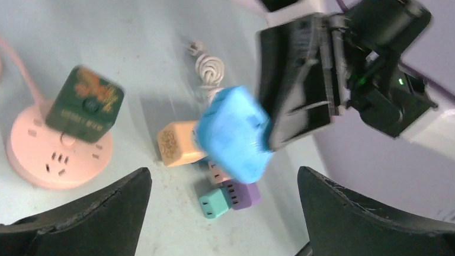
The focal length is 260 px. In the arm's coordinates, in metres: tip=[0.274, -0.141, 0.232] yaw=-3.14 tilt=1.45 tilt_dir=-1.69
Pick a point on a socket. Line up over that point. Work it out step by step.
Socket: pixel (57, 162)
Where the gripper would land: (86, 227)
Gap right in the picture: about -0.053 m
Gap up in the picture: about 0.055 m
Picture right, in the arm's axes = (cos(yaw), sin(yaw)) = (cos(-3.14), sin(-3.14)) = (-1.000, -0.002)
Picture up, in the arm's axes = (-sin(yaw), cos(yaw)) = (0.002, -1.000)
Move = gap right * picture right + gap up * picture up = -0.053 * (-1.000, -0.002) + 0.055 * (0.002, -1.000) = (0.053, -0.055) m
Goal = tip + move = (0.274, -0.141) + (0.053, -0.055) = (0.327, -0.196) m
Length of the move = sqrt(0.053^2 + (-0.055)^2) = 0.076 m
Lined up to begin with (within 0.02 m)? 0.076 >= 0.02, so no
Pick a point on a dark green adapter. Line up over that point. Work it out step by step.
Dark green adapter: pixel (82, 115)
Where the gripper would land: (86, 227)
Gap right in the picture: about -0.054 m
Gap up in the picture: about 0.088 m
Picture right, in the arm's axes = (cos(yaw), sin(yaw)) = (cos(-3.14), sin(-3.14)) = (-1.000, -0.002)
Picture up, in the arm's axes = (-sin(yaw), cos(yaw)) = (0.002, -1.000)
Move = gap right * picture right + gap up * picture up = -0.054 * (-1.000, -0.002) + 0.088 * (0.002, -1.000) = (0.054, -0.088) m
Goal = tip + move = (0.274, -0.141) + (0.054, -0.088) = (0.328, -0.229) m
Length of the move = sqrt(0.054^2 + (-0.088)^2) = 0.103 m
Lined up to begin with (within 0.02 m)? 0.103 >= 0.02, so no
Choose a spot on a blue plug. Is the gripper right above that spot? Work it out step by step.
Blue plug: pixel (234, 123)
Where the gripper would land: (86, 227)
Gap right in the picture: about 0.011 m
Gap up in the picture: about 0.040 m
Picture right, in the arm's axes = (cos(yaw), sin(yaw)) = (cos(-3.14), sin(-3.14)) = (-1.000, -0.002)
Picture up, in the arm's axes = (-sin(yaw), cos(yaw)) = (0.002, -1.000)
Move = gap right * picture right + gap up * picture up = 0.011 * (-1.000, -0.002) + 0.040 * (0.002, -1.000) = (-0.011, -0.040) m
Goal = tip + move = (0.274, -0.141) + (-0.011, -0.040) = (0.263, -0.181) m
Length of the move = sqrt((-0.011)^2 + (-0.040)^2) = 0.041 m
Lined up (within 0.02 m)? 0.041 >= 0.02, so no
